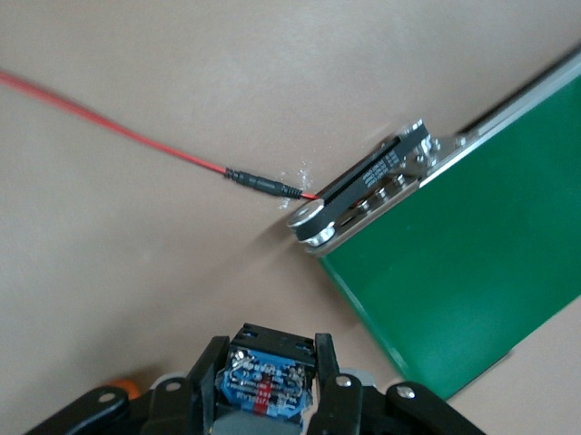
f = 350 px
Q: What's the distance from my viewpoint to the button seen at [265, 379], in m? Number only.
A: 0.127
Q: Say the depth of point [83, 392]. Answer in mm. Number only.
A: 271
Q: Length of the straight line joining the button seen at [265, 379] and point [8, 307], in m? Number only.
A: 0.228
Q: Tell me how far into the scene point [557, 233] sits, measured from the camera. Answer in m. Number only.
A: 0.249
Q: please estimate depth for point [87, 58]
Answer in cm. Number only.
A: 23.0
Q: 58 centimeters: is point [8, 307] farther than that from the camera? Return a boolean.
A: False
